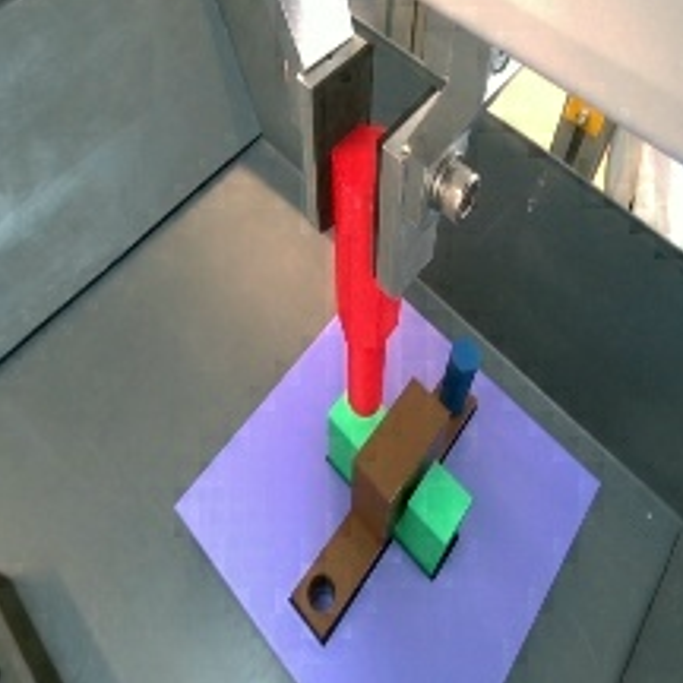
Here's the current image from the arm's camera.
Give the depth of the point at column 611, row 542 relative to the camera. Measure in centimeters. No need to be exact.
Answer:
~41 cm
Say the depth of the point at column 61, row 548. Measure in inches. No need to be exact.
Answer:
~16 in
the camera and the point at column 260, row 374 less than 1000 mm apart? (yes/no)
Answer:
yes
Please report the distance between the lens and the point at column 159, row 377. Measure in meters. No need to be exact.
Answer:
~0.47 m
